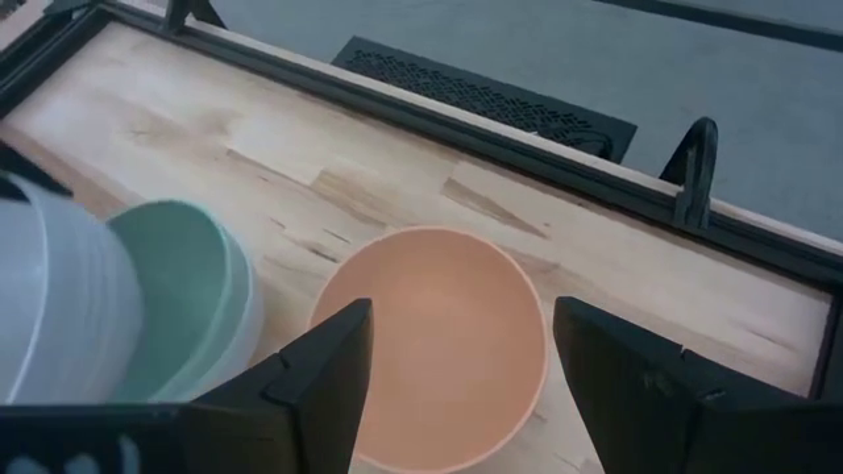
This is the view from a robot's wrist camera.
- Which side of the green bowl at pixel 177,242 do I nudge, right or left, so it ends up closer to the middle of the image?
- Left.
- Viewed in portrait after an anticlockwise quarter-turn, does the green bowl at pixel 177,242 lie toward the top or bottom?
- Bottom.
